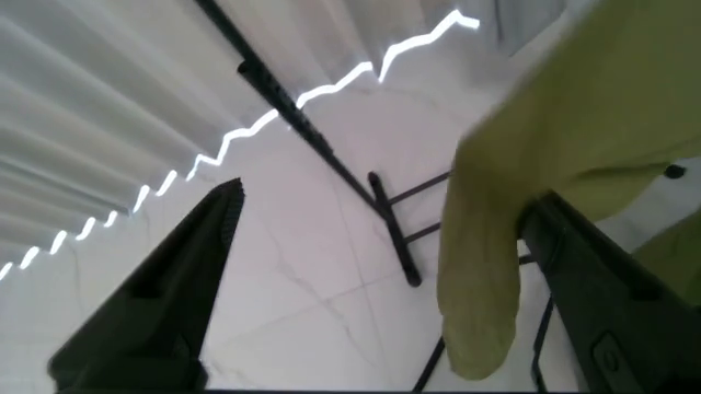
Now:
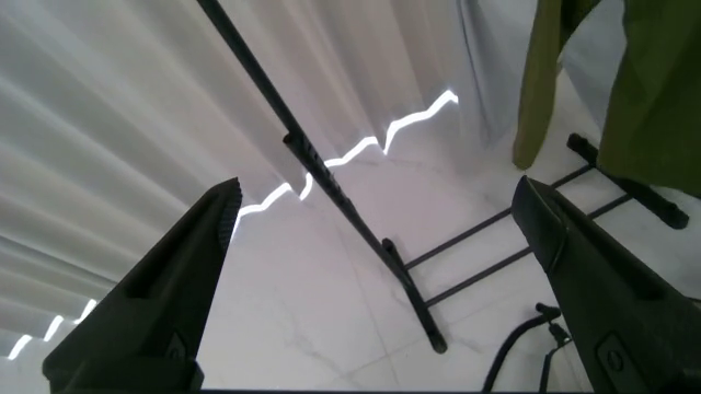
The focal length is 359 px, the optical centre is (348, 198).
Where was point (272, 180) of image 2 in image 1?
[260, 105]
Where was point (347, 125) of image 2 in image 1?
[340, 49]
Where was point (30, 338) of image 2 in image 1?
[38, 250]
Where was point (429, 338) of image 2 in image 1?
[405, 273]
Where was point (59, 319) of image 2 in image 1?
[63, 233]
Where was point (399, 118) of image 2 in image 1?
[398, 42]
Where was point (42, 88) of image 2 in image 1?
out of view
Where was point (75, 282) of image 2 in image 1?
[74, 203]
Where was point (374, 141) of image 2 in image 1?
[368, 67]
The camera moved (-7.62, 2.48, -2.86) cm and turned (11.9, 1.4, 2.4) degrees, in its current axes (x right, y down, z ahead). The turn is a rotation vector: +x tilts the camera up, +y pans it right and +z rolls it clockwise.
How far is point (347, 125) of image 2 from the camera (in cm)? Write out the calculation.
Match in image 1: (340, 49)
Lens distortion: small
With the camera's turn undone = (340, 49) rotated by (-11.9, -1.4, -2.4) degrees = (328, 131)
Shift in x = 328 − 347 = -19 px
Pixels from centre = 328 − 348 = -20 px
Depth = (focal length × move right − pixels from centre × move ahead) / shift = (359 × (-7.62) − (-20) × (-2.86)) / (-19) = (-2735.58 − 57.2) / (-19) = -2792.78 / (-19) = 147.0 cm
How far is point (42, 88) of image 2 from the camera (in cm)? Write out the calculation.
Match in image 1: out of view, so can't triangulate
Depth by eye ≈ 97.1 cm
